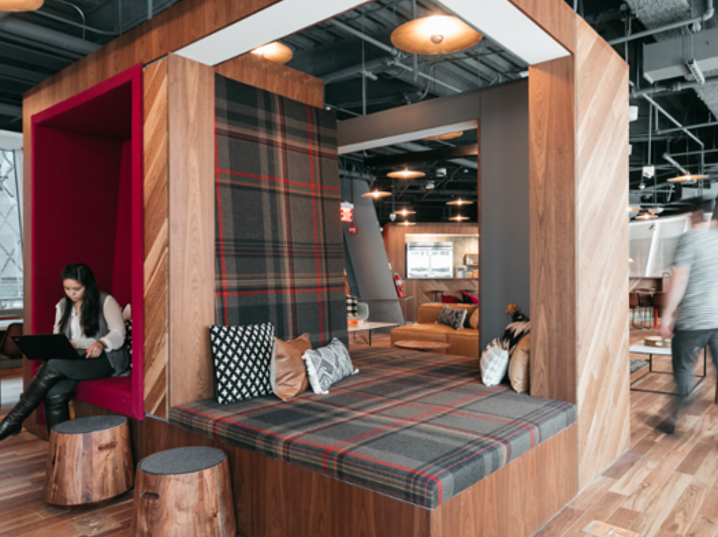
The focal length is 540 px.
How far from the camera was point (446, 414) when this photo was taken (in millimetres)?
2864

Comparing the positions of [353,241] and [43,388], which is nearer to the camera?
[43,388]

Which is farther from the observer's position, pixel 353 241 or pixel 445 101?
pixel 353 241

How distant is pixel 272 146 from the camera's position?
3.89 m

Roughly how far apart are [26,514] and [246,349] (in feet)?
4.86

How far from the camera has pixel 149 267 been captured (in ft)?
10.7

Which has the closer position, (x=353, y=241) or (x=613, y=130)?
(x=613, y=130)

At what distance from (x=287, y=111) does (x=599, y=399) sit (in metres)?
2.97

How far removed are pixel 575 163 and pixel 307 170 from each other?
1979 mm

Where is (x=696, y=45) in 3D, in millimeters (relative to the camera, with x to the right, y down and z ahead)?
(3147, -2077, 4856)

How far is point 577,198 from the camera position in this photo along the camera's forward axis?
315 cm

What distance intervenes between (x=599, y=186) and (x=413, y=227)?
47.6 feet

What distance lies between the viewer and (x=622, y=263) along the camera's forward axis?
3.90 m

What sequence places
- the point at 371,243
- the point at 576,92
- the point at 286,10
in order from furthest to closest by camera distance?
the point at 371,243 > the point at 576,92 > the point at 286,10

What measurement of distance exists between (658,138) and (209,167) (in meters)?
9.83

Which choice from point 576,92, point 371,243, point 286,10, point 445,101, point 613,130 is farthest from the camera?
point 371,243

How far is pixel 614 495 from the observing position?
3123 mm

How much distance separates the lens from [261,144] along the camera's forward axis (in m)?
3.80

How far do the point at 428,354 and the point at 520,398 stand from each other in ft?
5.41

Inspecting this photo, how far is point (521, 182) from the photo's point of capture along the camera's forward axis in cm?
407

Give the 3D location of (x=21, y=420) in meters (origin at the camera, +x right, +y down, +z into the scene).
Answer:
(-2.37, 1.07, 3.86)

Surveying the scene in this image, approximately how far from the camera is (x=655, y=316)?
42.9 feet

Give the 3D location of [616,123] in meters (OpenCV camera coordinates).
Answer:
(1.86, -1.05, 3.80)
